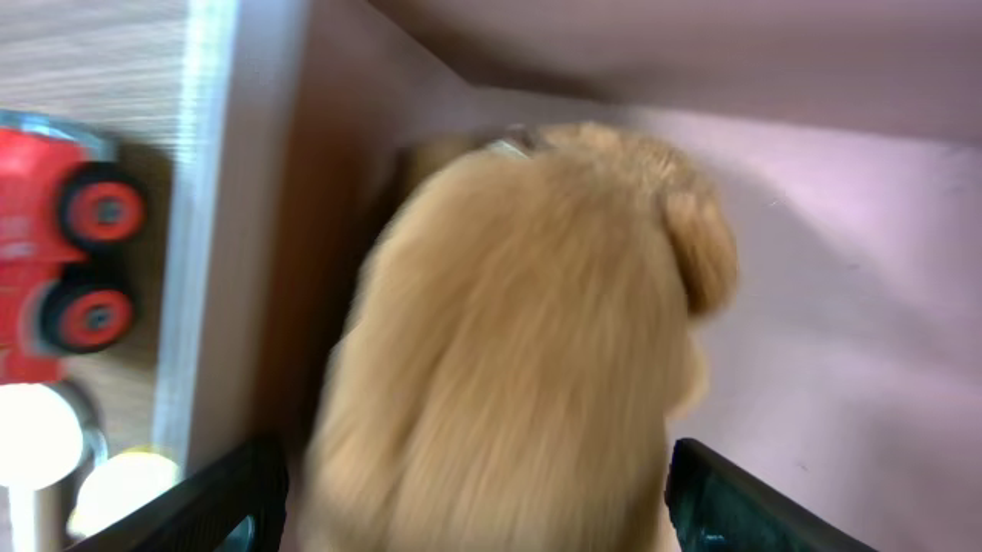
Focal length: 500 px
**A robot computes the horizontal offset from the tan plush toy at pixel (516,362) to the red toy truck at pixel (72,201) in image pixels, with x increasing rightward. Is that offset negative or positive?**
negative

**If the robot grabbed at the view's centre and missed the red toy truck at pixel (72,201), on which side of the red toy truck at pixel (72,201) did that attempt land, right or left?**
right

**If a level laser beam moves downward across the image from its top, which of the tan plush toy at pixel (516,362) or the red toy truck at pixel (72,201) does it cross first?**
the red toy truck

